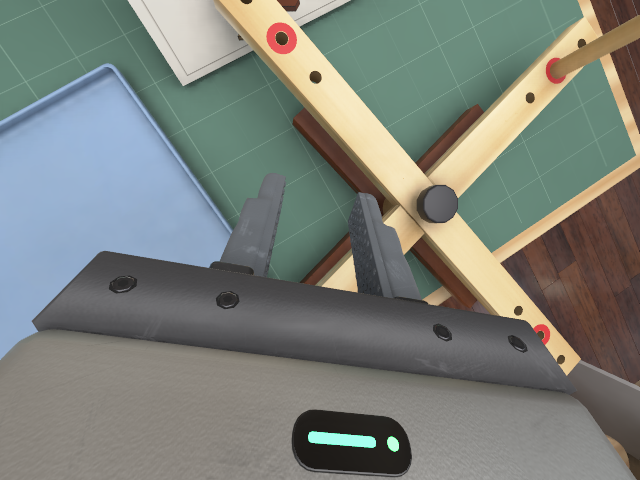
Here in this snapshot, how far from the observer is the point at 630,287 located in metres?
1.496

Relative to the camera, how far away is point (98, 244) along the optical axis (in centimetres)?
27.5

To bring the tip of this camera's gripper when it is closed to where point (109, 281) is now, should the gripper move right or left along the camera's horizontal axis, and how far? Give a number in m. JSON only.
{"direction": "left", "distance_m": 0.042}

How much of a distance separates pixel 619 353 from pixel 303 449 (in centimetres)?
229.2

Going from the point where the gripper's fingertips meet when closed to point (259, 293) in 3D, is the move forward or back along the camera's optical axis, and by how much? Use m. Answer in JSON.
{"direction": "back", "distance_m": 0.089}

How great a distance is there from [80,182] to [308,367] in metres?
0.328

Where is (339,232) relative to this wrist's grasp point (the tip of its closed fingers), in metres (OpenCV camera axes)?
(0.023, 0.013, 0.169)

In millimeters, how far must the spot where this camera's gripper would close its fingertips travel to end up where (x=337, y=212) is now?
169

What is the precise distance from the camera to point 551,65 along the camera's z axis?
0.887 ft

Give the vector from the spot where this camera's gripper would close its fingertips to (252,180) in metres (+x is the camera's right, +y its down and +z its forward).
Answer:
(-0.073, -0.043, 0.149)

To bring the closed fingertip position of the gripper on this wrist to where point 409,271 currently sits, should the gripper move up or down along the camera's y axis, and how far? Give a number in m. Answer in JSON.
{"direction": "down", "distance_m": 0.034}

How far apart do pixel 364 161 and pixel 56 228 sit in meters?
0.303

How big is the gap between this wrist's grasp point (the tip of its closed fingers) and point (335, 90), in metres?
0.137

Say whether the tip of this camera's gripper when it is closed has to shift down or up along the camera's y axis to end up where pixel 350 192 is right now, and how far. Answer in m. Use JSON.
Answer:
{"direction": "up", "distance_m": 0.033}

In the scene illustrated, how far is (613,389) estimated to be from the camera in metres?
1.135

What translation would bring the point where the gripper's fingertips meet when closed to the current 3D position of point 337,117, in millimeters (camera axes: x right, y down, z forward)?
(16, -84, 88)

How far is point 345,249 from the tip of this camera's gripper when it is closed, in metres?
0.158

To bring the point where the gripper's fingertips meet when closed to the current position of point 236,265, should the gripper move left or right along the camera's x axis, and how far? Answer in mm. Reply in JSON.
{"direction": "left", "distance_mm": 23}

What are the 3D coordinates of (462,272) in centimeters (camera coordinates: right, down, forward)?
(13.9, 3.2, 26.9)

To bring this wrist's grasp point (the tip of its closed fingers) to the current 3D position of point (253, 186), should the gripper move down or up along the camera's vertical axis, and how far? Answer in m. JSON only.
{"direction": "up", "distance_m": 0.036}
